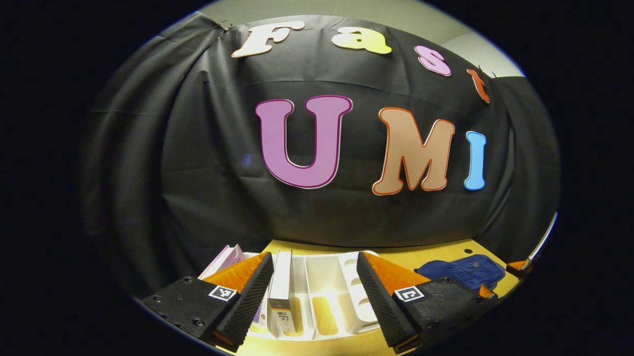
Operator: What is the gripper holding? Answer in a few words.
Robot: Nothing that I can see.
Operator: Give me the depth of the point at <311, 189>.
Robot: 532 millimetres
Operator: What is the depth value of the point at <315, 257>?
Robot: 343 millimetres
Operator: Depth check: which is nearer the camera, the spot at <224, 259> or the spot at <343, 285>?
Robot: the spot at <224, 259>
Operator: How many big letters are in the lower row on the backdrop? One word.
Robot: Three
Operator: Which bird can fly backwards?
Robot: The hummingbird can fly backwards.
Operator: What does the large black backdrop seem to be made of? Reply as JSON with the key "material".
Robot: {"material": "fabric"}
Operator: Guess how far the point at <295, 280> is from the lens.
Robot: 348 millimetres
